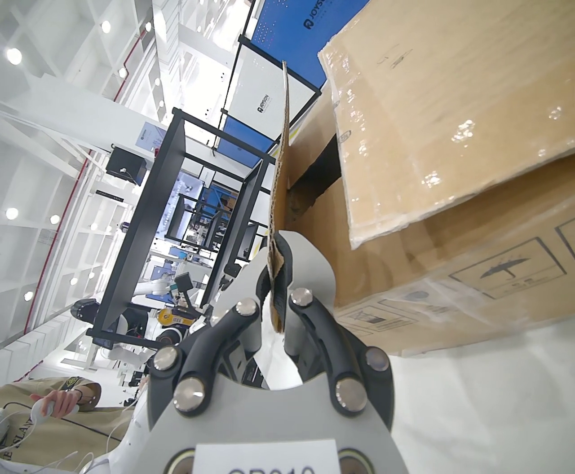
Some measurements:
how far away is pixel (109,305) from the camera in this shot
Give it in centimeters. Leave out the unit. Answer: 66.1
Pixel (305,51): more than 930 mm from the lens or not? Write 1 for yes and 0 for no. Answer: 1
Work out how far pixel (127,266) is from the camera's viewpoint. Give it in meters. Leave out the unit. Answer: 0.719
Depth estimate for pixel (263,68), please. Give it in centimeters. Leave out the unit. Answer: 252.3
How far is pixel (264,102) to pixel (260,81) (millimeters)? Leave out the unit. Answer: 340
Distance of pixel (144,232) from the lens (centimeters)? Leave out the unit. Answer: 76.8
